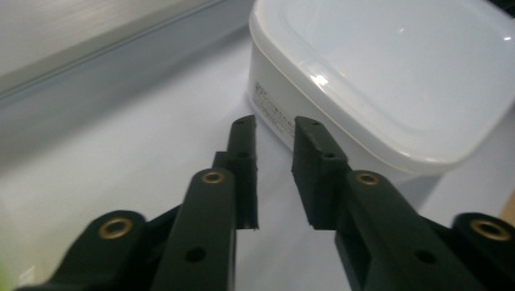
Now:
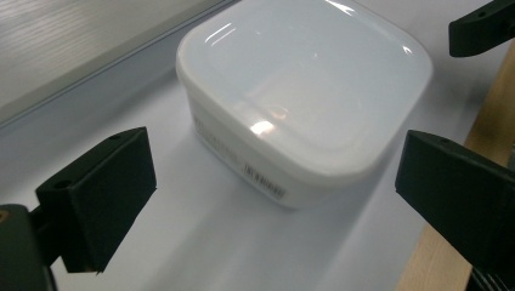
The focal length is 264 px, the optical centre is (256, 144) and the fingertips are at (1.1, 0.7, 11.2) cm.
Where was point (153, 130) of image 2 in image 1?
[205, 96]
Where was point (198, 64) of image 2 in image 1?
[276, 22]
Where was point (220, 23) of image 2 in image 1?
out of view
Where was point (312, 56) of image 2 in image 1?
[398, 30]
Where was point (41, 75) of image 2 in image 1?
[97, 26]
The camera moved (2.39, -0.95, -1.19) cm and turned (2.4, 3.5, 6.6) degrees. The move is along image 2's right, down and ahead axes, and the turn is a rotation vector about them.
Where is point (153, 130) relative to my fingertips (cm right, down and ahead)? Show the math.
Match in image 1: (205, 96)
Lens distortion: small
Without the rotation = (205, 96) rotated by (-2.4, -3.5, -6.6) degrees = (184, 114)
Shift in x = 184 - 153 = 31 px
Pixels from centre = 184 - 256 = -72 px
Depth = (focal length * move right - pixels from centre * move ahead) / shift = (264 * 2.39 - (-72) * (-1.19)) / 31 = (630.96 - 85.68) / 31 = 545.28 / 31 = 17.6 cm
Right of the camera = (x - centre x) * depth / focal length = (153 - 256) * 17.6 / 264 = -6.9 cm
Down from the camera = (y - centre y) * depth / focal length = (130 - 144) * 17.6 / 264 = -0.9 cm
Offset = (right, down, depth) - fingertips = (-6.9, -0.9, 17.6) - (1.1, 0.7, 11.2) = (-8.0, -1.6, 6.4) cm
If I closed now, would that point be between the fingertips? no
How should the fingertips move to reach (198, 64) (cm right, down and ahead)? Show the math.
Match in image 1: (276, 22)
Lens distortion: small
Without the rotation = (276, 22) rotated by (-2.4, -3.5, -6.6) degrees = (246, 35)
Shift in x = 246 - 198 = 48 px
Pixels from centre = 246 - 256 = -10 px
Depth = (focal length * move right - pixels from centre * move ahead) / shift = (264 * 2.39 - (-10) * (-1.19)) / 48 = (630.96 - 11.9) / 48 = 619.06 / 48 = 12.9 cm
Right of the camera = (x - centre x) * depth / focal length = (198 - 256) * 12.9 / 264 = -2.8 cm
Down from the camera = (y - centre y) * depth / focal length = (64 - 144) * 12.9 / 264 = -3.9 cm
Offset = (right, down, depth) - fingertips = (-2.8, -3.9, 12.9) - (1.1, 0.7, 11.2) = (-3.9, -4.6, 1.7) cm
If I closed now, would that point be between the fingertips? no
